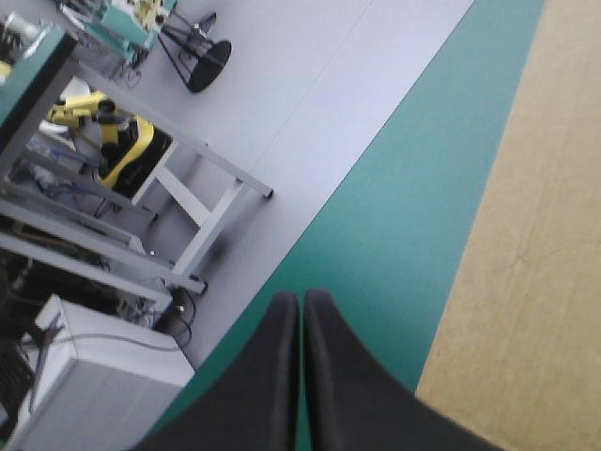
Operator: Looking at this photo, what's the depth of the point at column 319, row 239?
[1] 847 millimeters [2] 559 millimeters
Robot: [2]
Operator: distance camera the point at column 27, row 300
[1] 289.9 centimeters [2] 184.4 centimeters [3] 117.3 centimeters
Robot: [2]
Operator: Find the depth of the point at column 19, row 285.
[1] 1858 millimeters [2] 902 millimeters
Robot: [1]
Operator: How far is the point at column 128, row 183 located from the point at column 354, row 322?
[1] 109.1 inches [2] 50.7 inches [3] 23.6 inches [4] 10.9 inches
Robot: [1]
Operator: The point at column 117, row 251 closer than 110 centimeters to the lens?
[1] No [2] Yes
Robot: [1]
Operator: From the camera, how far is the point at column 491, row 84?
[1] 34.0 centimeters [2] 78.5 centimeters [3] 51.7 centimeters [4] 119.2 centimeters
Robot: [3]
